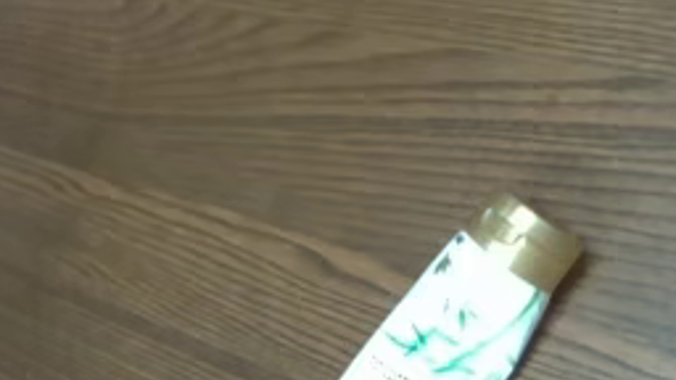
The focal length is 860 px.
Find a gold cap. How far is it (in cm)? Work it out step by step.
Pixel: (534, 246)
Endpoints: (481, 209), (567, 270)
Size in pixels = sqrt((567 - 481)^2 + (270 - 209)^2) = 105 px
Physical size ≈ 4.6 cm
Depth = focal length * physical size / size in pixels = 860 * 4.6 / 105 = 37.7 cm
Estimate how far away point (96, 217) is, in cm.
53.5
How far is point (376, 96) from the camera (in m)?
0.47
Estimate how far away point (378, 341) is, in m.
0.39
